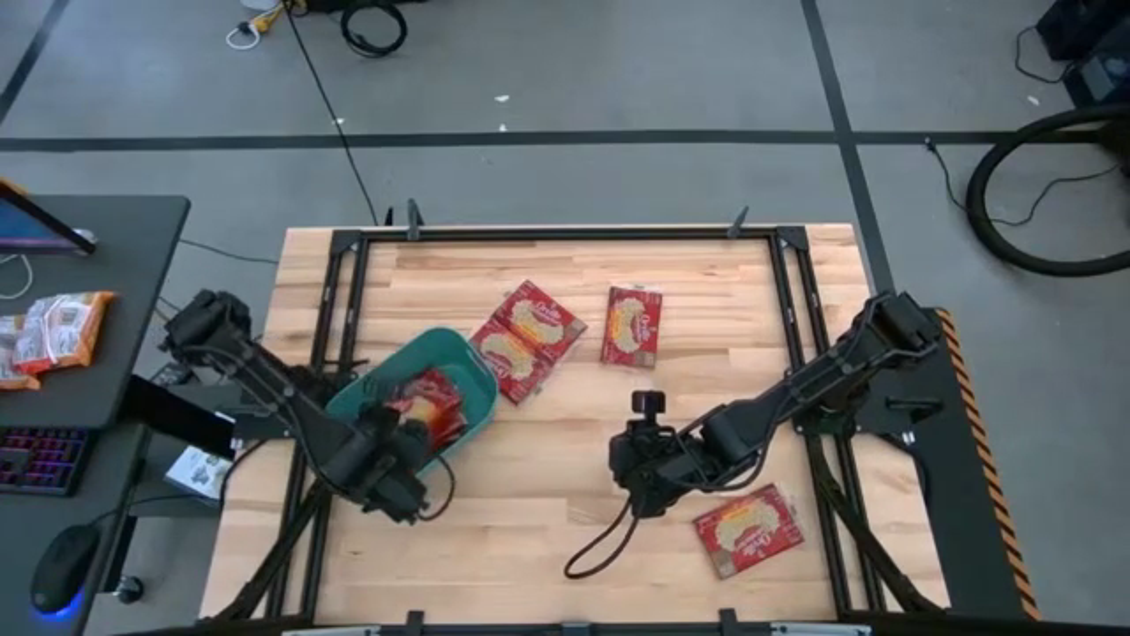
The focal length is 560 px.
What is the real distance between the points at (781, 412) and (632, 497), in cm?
25.6
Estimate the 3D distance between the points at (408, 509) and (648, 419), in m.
0.356
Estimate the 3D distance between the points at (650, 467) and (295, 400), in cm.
41.9
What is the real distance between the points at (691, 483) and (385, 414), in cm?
43.4
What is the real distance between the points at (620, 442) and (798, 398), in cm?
23.7
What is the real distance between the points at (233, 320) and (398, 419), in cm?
26.7
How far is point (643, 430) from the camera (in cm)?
82.1
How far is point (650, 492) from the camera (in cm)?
68.2
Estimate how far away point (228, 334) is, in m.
0.626
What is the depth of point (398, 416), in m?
0.829
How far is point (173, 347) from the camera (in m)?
0.648
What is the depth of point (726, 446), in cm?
67.1
